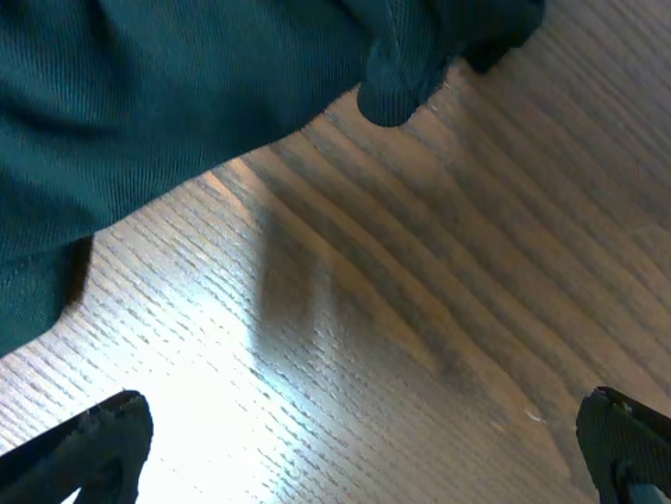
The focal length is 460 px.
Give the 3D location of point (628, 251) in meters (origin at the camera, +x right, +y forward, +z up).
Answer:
(0.100, 0.147, 0.000)

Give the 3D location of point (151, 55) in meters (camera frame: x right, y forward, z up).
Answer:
(-0.051, 0.131, 0.055)

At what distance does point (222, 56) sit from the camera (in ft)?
0.426

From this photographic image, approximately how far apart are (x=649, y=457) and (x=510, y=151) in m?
0.102

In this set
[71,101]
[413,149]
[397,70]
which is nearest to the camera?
[397,70]

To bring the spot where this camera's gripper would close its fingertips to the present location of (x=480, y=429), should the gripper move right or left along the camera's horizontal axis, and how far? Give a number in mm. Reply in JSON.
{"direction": "right", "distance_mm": 44}

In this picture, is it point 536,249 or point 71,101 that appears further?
point 536,249

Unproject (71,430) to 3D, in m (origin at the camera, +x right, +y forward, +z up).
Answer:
(-0.042, 0.076, -0.029)

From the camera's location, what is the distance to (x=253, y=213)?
0.490 feet

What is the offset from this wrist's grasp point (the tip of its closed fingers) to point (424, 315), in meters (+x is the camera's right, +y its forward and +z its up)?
(0.024, 0.055, 0.013)

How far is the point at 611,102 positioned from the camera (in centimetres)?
14.5

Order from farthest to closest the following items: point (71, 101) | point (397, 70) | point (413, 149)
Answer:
point (413, 149)
point (71, 101)
point (397, 70)

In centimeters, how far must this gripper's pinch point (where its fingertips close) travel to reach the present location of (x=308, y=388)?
6.0

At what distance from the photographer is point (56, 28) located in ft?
0.396

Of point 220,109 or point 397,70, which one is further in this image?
point 220,109

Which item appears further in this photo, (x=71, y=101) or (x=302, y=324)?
(x=302, y=324)

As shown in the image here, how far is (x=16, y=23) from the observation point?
0.117m

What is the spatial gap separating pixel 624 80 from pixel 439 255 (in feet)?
0.281

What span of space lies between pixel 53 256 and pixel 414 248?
0.357ft

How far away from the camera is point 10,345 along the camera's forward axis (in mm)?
148

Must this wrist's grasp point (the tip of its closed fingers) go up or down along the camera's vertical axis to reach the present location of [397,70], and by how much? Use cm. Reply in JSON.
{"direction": "up", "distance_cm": 7.7}

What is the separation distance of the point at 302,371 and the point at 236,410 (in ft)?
0.083

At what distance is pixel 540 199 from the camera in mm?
147

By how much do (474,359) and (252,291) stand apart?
0.254 ft

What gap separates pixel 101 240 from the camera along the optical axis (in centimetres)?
15.1

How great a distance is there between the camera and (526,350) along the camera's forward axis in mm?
150

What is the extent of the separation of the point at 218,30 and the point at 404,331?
106 mm
